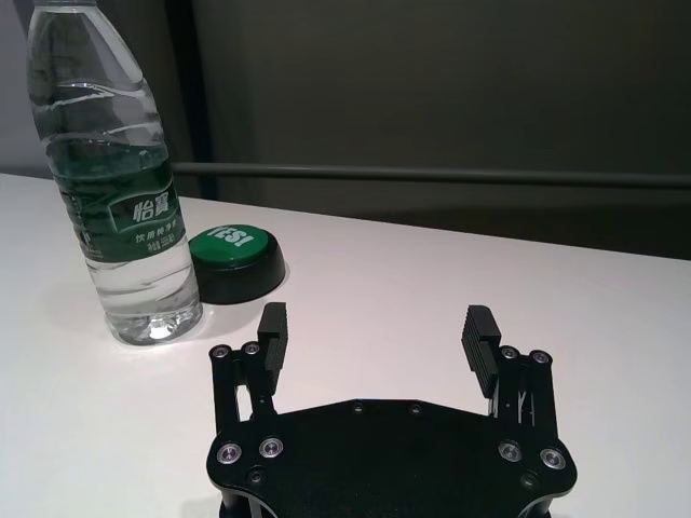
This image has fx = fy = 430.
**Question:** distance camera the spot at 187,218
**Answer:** The distance between the lens and the spot at 187,218 is 483 mm.

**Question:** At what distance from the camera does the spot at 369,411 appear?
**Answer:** The distance from the camera to the spot at 369,411 is 112 mm.

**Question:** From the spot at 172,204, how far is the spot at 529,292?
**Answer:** From the spot at 172,204 to the spot at 529,292 it is 282 mm.

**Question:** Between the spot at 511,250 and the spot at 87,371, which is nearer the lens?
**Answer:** Measured from the camera, the closer of the spot at 87,371 and the spot at 511,250 is the spot at 87,371.

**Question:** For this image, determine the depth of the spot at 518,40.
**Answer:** The spot at 518,40 sits 755 mm from the camera.

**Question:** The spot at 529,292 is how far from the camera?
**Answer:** The estimated depth of the spot at 529,292 from the camera is 352 mm.

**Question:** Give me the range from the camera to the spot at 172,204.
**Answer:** From the viewpoint of this photo, the spot at 172,204 is 269 mm away.

